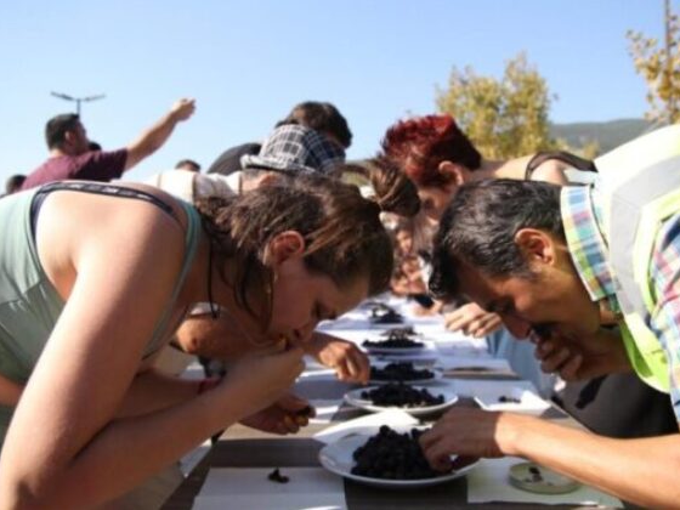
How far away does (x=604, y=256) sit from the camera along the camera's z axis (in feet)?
5.00

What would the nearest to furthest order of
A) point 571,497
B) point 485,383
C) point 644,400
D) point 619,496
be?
1. point 619,496
2. point 571,497
3. point 644,400
4. point 485,383

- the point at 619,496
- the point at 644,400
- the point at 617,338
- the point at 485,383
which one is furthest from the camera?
the point at 485,383

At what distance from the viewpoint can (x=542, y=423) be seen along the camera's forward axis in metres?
1.54

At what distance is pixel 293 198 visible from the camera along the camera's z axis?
5.50ft

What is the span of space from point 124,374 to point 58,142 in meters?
3.89

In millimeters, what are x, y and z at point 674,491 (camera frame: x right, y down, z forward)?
(587, 415, 1250)

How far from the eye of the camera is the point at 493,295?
1722 mm

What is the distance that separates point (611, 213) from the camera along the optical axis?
142 centimetres

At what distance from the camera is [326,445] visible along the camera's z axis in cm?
203

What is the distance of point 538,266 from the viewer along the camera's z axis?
1628 mm

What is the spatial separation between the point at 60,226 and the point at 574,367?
4.54 ft

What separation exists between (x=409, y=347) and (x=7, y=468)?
2.68m

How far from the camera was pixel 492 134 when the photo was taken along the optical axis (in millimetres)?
27398

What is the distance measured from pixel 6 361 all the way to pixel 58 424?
37cm

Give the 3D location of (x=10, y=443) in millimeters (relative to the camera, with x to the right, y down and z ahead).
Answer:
(-548, 314, 1192)

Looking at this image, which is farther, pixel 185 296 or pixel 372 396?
pixel 372 396

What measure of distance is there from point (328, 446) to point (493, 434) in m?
0.49

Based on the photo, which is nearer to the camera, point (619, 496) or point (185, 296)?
point (619, 496)

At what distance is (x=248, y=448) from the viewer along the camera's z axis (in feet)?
6.55

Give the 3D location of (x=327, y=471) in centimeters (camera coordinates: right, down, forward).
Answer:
(-3, 55, 180)

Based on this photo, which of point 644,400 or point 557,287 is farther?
point 644,400

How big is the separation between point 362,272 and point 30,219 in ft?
2.45
